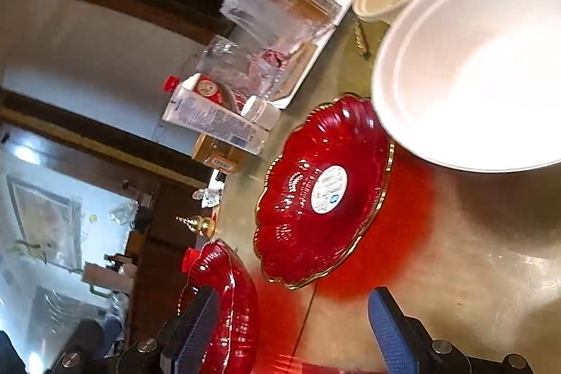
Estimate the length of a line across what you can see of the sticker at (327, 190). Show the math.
Real span ≈ 4.3 cm
Opposite edges: (317, 212), (340, 166)
Span in pixels = √((340 − 317)² + (212 − 166)²) = 51 px
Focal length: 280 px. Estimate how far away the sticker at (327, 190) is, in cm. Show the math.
Depth = focal length × real span ÷ span in pixels = 280 × 4.3 ÷ 51 = 23.6 cm
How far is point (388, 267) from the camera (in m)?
0.197
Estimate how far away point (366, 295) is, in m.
0.205
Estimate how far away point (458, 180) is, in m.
0.166
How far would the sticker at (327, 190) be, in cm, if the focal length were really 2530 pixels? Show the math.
Depth = focal length × real span ÷ span in pixels = 2530 × 4.3 ÷ 51 = 213.3 cm
